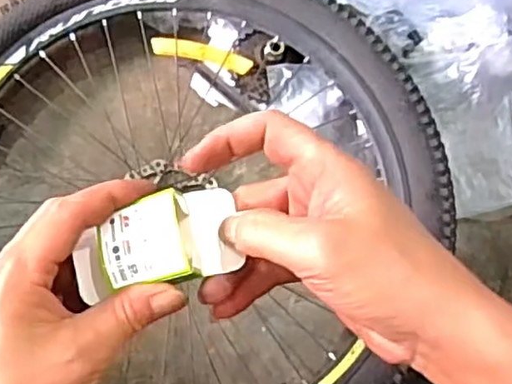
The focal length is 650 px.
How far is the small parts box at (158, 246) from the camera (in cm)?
33.7
